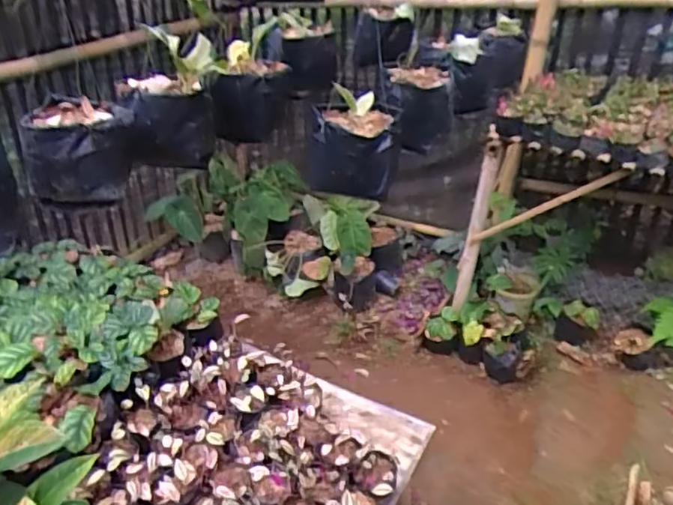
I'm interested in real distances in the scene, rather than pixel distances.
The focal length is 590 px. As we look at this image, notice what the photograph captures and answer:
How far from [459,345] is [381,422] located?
3.764 feet

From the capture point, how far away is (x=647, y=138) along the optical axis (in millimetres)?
2293

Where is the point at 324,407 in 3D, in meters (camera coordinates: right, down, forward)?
(-0.037, 0.492, 1.878)

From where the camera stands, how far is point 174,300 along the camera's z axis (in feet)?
6.488

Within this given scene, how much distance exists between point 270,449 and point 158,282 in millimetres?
761

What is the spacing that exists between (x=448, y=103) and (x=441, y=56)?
0.759 feet

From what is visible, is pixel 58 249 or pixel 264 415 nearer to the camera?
pixel 264 415

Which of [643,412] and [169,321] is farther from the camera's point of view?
[643,412]

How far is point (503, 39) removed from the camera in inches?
56.07

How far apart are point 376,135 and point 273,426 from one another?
103.4 cm

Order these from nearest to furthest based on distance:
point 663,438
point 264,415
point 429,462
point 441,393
1. point 264,415
2. point 663,438
3. point 429,462
4. point 441,393

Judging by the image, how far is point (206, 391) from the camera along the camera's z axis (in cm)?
178.5

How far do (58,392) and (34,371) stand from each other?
0.453ft

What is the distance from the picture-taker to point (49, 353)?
180.7 cm

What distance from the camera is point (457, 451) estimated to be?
2.501m

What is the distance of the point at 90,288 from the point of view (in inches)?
81.36

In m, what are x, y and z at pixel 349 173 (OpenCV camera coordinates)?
(0.021, -0.129, 0.971)

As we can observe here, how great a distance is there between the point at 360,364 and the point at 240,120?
1.977 m

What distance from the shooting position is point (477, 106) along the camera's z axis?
4.543 feet

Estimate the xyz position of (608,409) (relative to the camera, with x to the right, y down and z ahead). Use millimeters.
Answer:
(1118, 644, 2435)

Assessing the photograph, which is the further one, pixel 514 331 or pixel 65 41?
pixel 514 331

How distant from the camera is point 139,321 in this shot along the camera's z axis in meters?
1.900

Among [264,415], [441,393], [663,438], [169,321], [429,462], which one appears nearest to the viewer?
[264,415]
